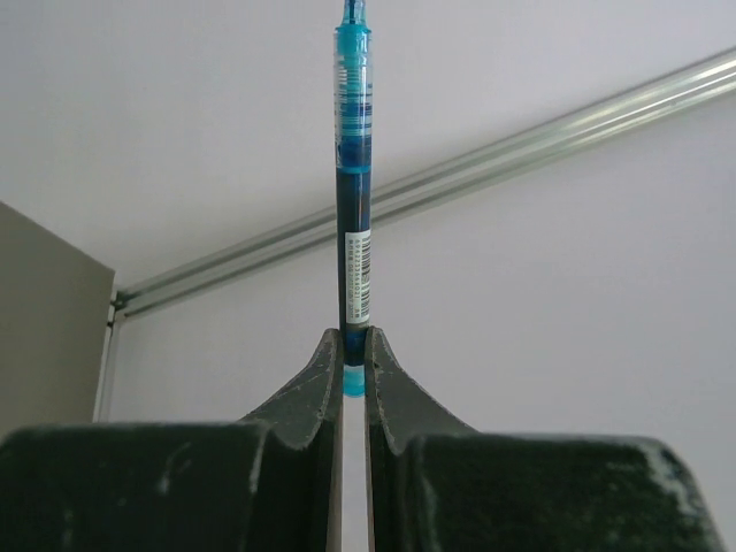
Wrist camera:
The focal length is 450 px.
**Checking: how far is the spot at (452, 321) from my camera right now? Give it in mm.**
442 mm.

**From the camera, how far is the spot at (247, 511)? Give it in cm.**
3.1 cm.

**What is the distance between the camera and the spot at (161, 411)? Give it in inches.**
19.7 in.

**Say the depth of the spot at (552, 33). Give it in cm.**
39.2 cm.

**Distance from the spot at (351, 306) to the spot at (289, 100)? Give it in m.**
0.323 m.

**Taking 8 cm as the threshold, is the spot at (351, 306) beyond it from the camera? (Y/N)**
Y.

